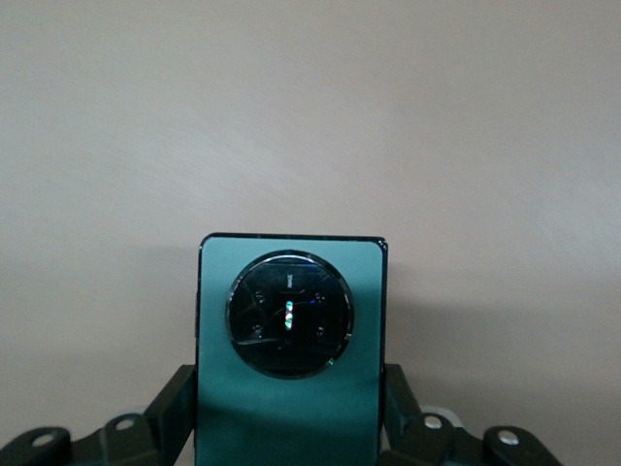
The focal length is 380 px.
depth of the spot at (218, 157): 209 millimeters
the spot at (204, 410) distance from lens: 136 millimeters
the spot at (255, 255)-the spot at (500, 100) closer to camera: the spot at (255, 255)
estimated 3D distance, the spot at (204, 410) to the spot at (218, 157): 130 millimeters
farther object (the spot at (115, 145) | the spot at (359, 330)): the spot at (115, 145)
